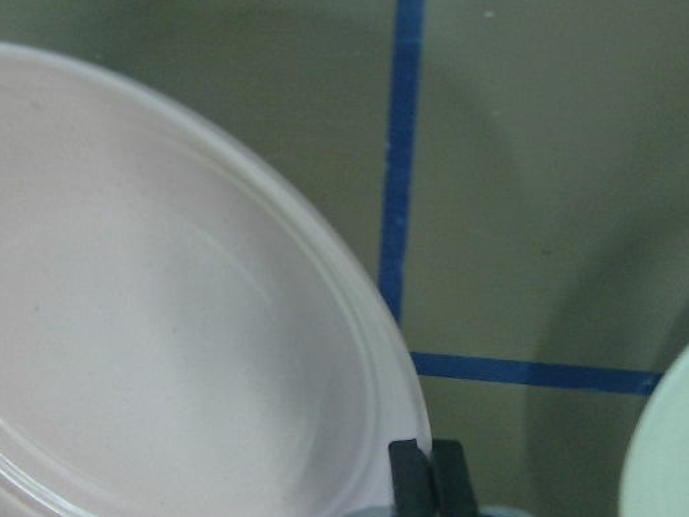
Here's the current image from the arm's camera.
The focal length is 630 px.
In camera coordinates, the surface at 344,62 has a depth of 22.9 cm.
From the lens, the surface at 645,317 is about 24.0 cm away.
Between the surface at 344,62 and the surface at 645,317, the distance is 15.0 cm.
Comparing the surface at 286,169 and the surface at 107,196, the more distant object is the surface at 286,169.
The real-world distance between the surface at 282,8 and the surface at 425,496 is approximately 17.2 cm.
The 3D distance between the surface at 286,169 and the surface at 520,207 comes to 9.1 cm.
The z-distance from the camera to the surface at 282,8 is 22.6 cm.
